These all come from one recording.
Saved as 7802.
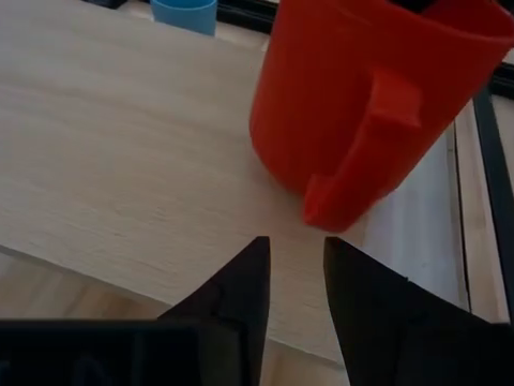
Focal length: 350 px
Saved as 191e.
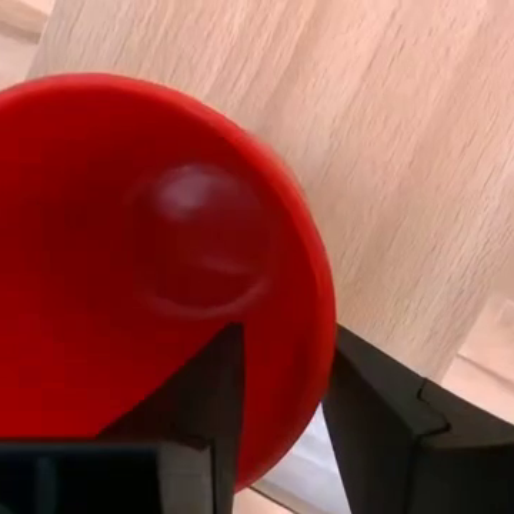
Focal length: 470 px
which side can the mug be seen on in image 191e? Left
